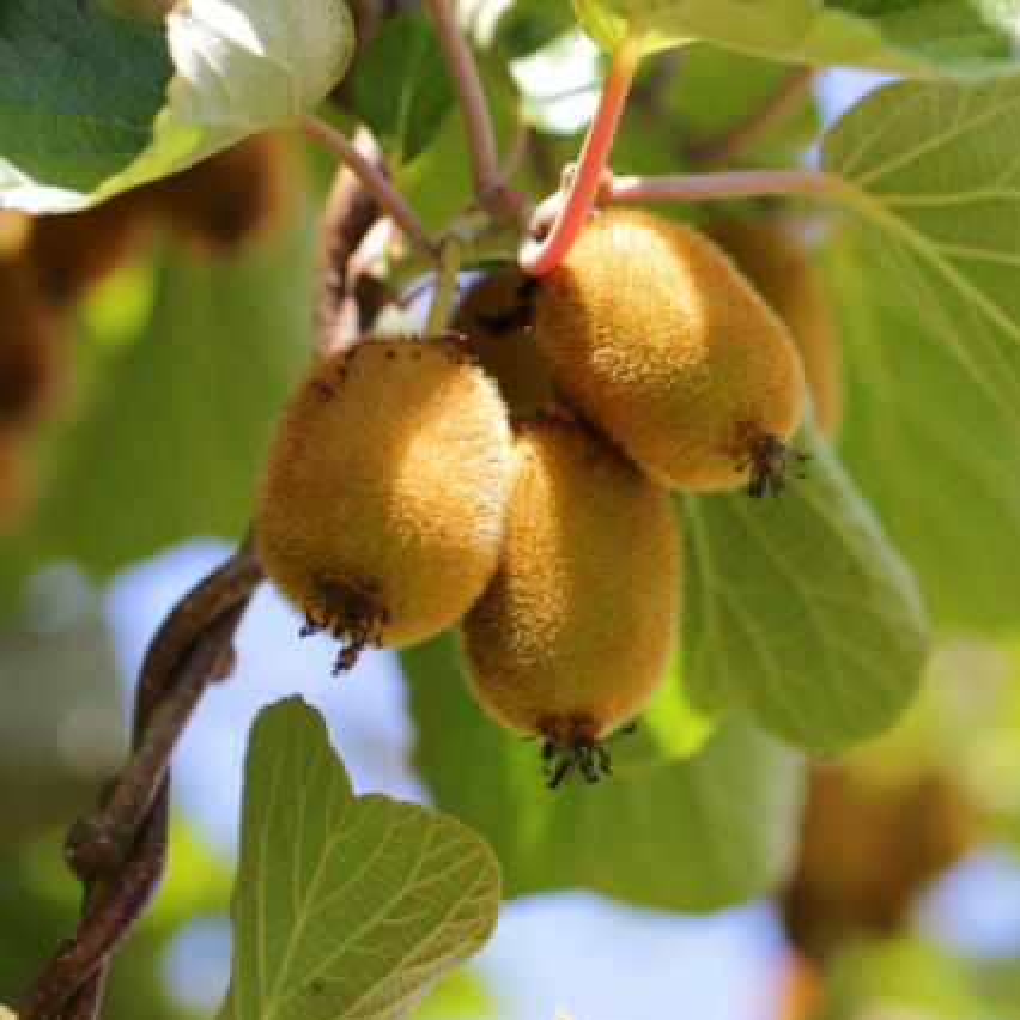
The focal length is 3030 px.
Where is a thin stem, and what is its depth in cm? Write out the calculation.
Pixel: (585, 168)
Opposite edges: (537, 276), (638, 37)
Span in pixels = √((638 − 537)² + (276 − 37)²) = 259 px
Actual span ≈ 5.0 cm
Distance from the camera = focal length × actual span ÷ span in pixels = 3030 × 5.0 ÷ 259 = 58.5 cm
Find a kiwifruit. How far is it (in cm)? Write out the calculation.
Pixel: (573, 597)
Opposite edges: (559, 784), (587, 429)
Span in pixels = √((587 − 559)² + (784 − 429)²) = 356 px
Actual span ≈ 6.7 cm
Distance from the camera = focal length × actual span ÷ span in pixels = 3030 × 6.7 ÷ 356 = 57.0 cm
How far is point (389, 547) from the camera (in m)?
0.544
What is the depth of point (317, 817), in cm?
60.7
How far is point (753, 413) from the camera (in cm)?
58.3
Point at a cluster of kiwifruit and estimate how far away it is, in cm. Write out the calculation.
Pixel: (542, 468)
Opposite edges: (302, 630), (805, 262)
Span in pixels = √((805 − 302)² + (630 − 262)²) = 623 px
Actual span ≈ 11.8 cm
Distance from the camera = focal length × actual span ÷ span in pixels = 3030 × 11.8 ÷ 623 = 57.4 cm
